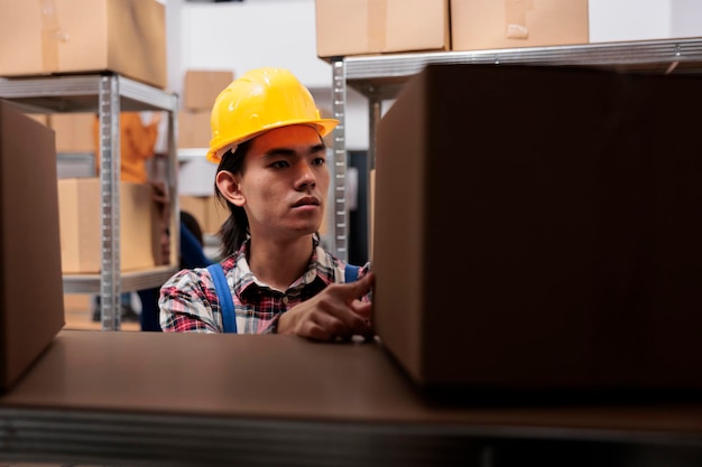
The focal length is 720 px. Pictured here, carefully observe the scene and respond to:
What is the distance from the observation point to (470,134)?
18.8 inches

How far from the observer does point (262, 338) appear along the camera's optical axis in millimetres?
714

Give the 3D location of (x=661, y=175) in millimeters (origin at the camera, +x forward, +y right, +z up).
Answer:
(491, 213, 40)

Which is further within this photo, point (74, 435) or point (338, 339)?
point (338, 339)

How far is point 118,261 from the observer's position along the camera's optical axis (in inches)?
96.7

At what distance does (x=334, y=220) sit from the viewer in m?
2.17

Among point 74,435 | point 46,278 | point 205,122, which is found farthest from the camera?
point 205,122

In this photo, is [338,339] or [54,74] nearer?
[338,339]

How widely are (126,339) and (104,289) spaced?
1833mm

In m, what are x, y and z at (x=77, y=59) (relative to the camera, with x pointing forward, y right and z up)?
(2.40, -0.92, 0.58)

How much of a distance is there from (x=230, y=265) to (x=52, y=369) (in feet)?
3.82

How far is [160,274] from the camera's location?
9.18ft

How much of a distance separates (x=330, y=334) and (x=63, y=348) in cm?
25

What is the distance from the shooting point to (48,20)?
7.92 feet

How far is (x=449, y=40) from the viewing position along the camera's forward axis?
7.20 feet

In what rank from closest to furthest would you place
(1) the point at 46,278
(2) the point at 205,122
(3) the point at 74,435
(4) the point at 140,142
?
(3) the point at 74,435 < (1) the point at 46,278 < (4) the point at 140,142 < (2) the point at 205,122

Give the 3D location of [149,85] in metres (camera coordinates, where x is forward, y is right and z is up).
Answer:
(2.80, -0.79, 0.58)

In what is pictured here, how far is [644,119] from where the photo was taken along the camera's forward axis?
0.49 m

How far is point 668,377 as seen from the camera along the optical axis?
494mm

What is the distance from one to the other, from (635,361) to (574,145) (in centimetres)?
15

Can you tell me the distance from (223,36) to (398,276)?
5.04 meters

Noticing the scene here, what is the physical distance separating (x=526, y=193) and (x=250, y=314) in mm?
1242

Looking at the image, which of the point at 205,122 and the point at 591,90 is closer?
the point at 591,90
